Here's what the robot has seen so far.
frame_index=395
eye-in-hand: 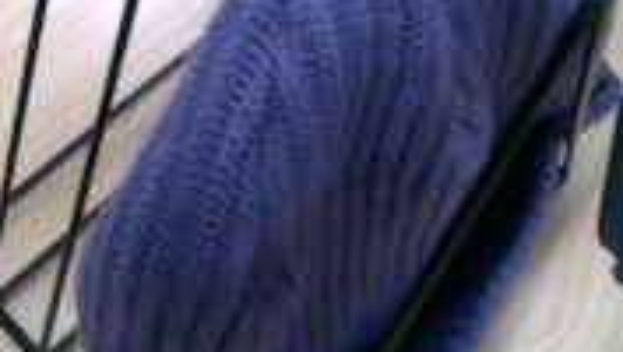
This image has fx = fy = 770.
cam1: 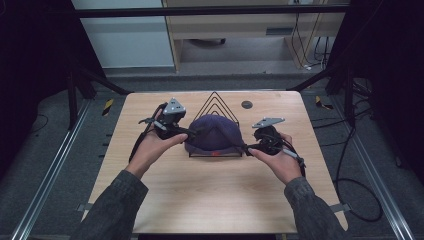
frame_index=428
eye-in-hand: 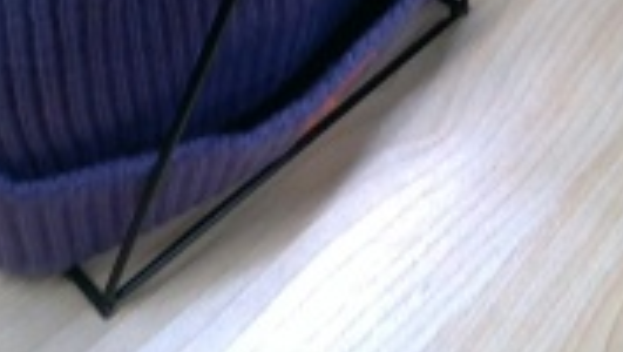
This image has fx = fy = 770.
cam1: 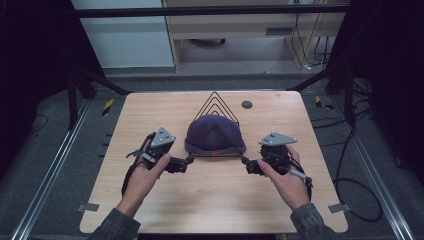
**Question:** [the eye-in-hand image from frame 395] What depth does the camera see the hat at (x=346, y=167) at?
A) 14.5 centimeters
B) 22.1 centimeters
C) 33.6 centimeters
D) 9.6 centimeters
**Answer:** A)

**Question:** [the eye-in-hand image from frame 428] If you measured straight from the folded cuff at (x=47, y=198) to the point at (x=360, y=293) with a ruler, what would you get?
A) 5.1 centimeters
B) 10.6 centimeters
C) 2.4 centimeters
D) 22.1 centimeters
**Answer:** B)

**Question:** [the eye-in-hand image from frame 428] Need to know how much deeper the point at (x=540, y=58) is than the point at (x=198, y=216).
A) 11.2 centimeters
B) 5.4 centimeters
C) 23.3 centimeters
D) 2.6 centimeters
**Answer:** B)

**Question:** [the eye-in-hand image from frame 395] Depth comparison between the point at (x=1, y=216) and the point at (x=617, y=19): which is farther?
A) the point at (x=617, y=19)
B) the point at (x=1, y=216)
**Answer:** A)

